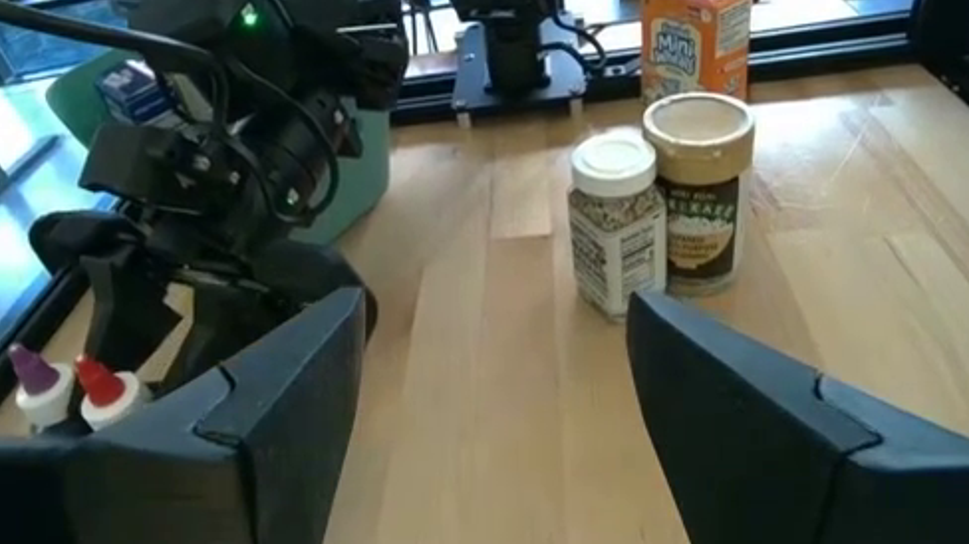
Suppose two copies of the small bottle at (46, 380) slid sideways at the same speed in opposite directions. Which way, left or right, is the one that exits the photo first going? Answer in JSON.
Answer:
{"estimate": "left"}
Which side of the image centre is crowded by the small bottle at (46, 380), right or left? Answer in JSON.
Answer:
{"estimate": "left"}
